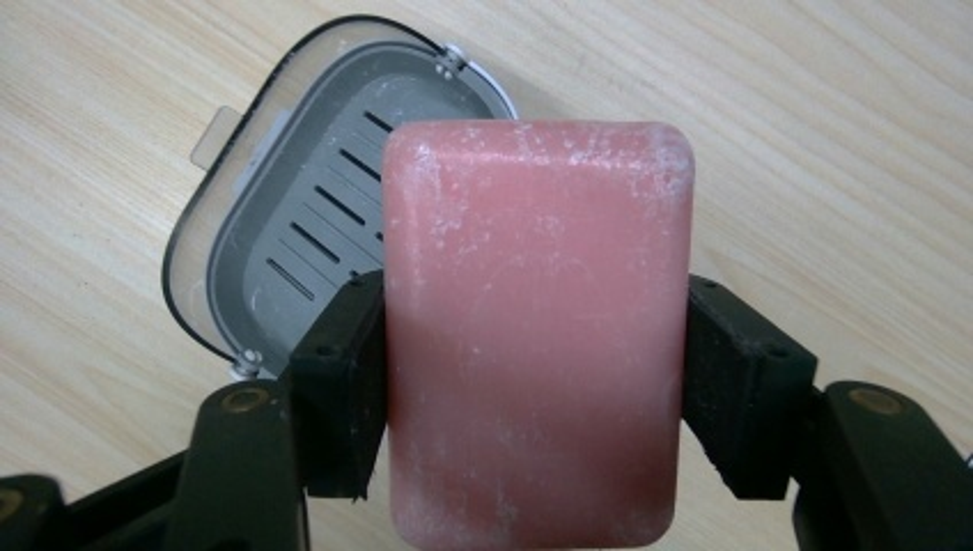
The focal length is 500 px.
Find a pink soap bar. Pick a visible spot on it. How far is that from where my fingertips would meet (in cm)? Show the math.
Where the fingertips would meet: at (524, 313), depth ~ 11.2 cm
Pink soap bar: at (538, 210), depth ~ 7.3 cm
Forward = object depth - fingertip depth = 7.3 - 11.2 = -3.9 cm
Right of the fingertips ~ -0.1 cm
Down from the fingertips ~ -1.8 cm
Distance = sqrt(forward**2 + right**2 + down**2) = sqrt((-3.9)**2 + (-0.1)**2 + (-1.8)**2) = 4.3 cm
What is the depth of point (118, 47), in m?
0.209
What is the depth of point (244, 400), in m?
0.068
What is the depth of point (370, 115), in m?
0.188
